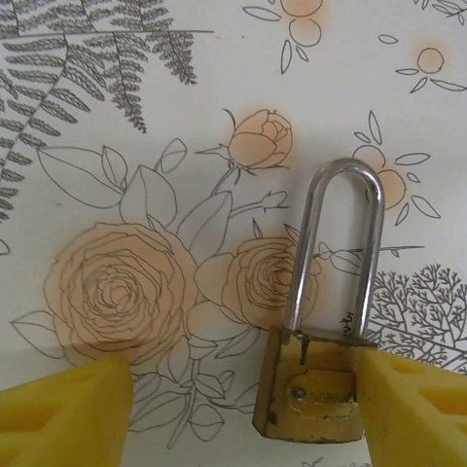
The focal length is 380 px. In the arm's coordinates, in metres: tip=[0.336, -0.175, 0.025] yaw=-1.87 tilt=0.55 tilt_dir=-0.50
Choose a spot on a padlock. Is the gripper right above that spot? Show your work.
Padlock: pixel (309, 399)
Spot straight below the gripper: (237, 362)
Error right in the picture: about 0.016 m
Error up in the picture: about -0.005 m
Picture right, in the arm's axes = (cos(yaw), sin(yaw)) = (cos(-1.87), sin(-1.87)) = (-0.295, -0.956)
Picture up, in the arm's axes = (-sin(yaw), cos(yaw)) = (0.956, -0.295)
Move = error right * picture right + error up * picture up = 0.016 * (-0.295, -0.956) + (-0.005) * (0.956, -0.295) = (-0.009, -0.014) m
New position = tip + move = (0.336, -0.175) + (-0.009, -0.014) = (0.327, -0.189) m
Distance to move = sqrt((-0.009)^2 + (-0.014)^2) = 0.017 m
Lined up (within 0.02 m)? 0.017 < 0.02, so yes
